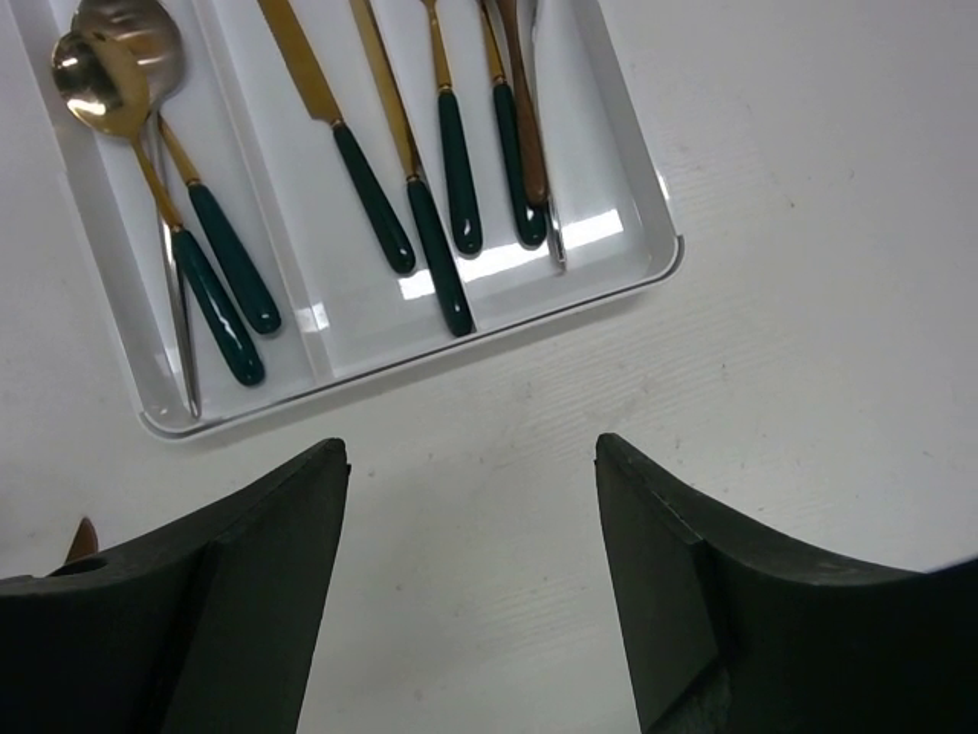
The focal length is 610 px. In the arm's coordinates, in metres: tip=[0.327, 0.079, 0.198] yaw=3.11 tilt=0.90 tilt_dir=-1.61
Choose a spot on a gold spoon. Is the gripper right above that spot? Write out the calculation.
Gold spoon: pixel (100, 80)
Going straight down, the gripper lands at: (479, 417)
Offset right in the image ≈ -0.175 m
Offset up in the image ≈ 0.162 m
Image right, in the arm's axes = (cos(yaw), sin(yaw)) = (cos(3.11), sin(3.11)) = (-1.000, 0.032)
Image up, in the arm's axes = (-sin(yaw), cos(yaw)) = (-0.032, -1.000)
Move = offset right × image right + offset up × image up = -0.175 × (-1.000, 0.032) + 0.162 × (-0.032, -1.000) = (0.170, -0.168) m
Goal = tip + move = (0.327, 0.079) + (0.170, -0.168) = (0.497, -0.089) m
Length of the move = √(0.170² + (-0.168)²) = 0.239 m
Lined up (within 0.02 m)? 0.239 ≥ 0.02, so no
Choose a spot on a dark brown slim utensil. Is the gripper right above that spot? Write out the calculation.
Dark brown slim utensil: pixel (531, 146)
Going straight down, the gripper lands at: (479, 417)
Offset right in the image ≈ 0.028 m
Offset up in the image ≈ 0.135 m
Image right, in the arm's axes = (cos(yaw), sin(yaw)) = (cos(3.11), sin(3.11)) = (-1.000, 0.032)
Image up, in the arm's axes = (-sin(yaw), cos(yaw)) = (-0.032, -1.000)
Move = offset right × image right + offset up × image up = 0.028 × (-1.000, 0.032) + 0.135 × (-0.032, -1.000) = (-0.032, -0.134) m
Goal = tip + move = (0.327, 0.079) + (-0.032, -0.134) = (0.295, -0.055) m
Length of the move = √((-0.032)² + (-0.134)²) = 0.138 m
Lined up (within 0.02 m)? 0.138 ≥ 0.02, so no
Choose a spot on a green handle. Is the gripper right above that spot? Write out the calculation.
Green handle: pixel (225, 324)
Going straight down, the gripper lands at: (479, 417)
Offset right in the image ≈ -0.126 m
Offset up in the image ≈ 0.048 m
Image right, in the arm's axes = (cos(yaw), sin(yaw)) = (cos(3.11), sin(3.11)) = (-1.000, 0.032)
Image up, in the arm's axes = (-sin(yaw), cos(yaw)) = (-0.032, -1.000)
Move = offset right × image right + offset up × image up = -0.126 × (-1.000, 0.032) + 0.048 × (-0.032, -1.000) = (0.124, -0.052) m
Goal = tip + move = (0.327, 0.079) + (0.124, -0.052) = (0.451, 0.027) m
Length of the move = √(0.124² + (-0.052)²) = 0.134 m
Lined up (within 0.02 m)? 0.134 ≥ 0.02, so no
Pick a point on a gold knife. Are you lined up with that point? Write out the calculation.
Gold knife: pixel (310, 83)
Going straight down, the gripper lands at: (479, 417)
Offset right in the image ≈ -0.083 m
Offset up in the image ≈ 0.172 m
Image right, in the arm's axes = (cos(yaw), sin(yaw)) = (cos(3.11), sin(3.11)) = (-1.000, 0.032)
Image up, in the arm's axes = (-sin(yaw), cos(yaw)) = (-0.032, -1.000)
Move = offset right × image right + offset up × image up = -0.083 × (-1.000, 0.032) + 0.172 × (-0.032, -1.000) = (0.077, -0.175) m
Goal = tip + move = (0.327, 0.079) + (0.077, -0.175) = (0.404, -0.096) m
Length of the move = √(0.077² + (-0.175)²) = 0.191 m
Lined up (within 0.02 m)? 0.191 ≥ 0.02, so no
